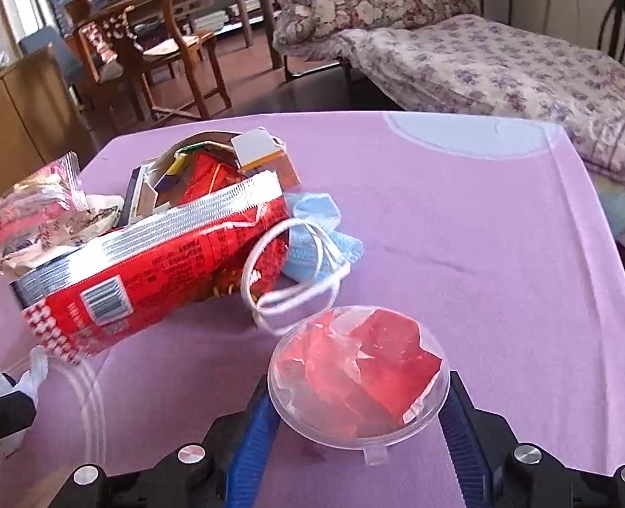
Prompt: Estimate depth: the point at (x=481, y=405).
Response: Its depth is about 0.124 m.

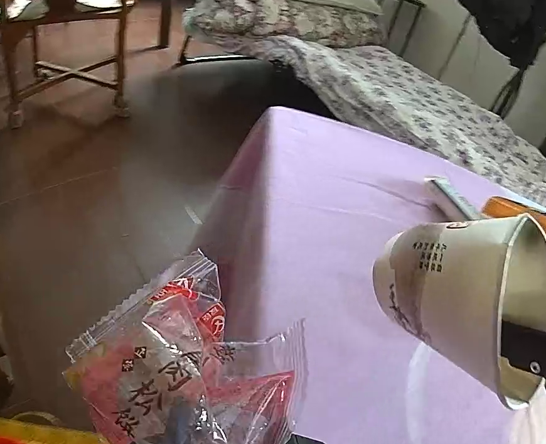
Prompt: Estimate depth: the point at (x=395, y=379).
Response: Its depth is about 0.218 m.

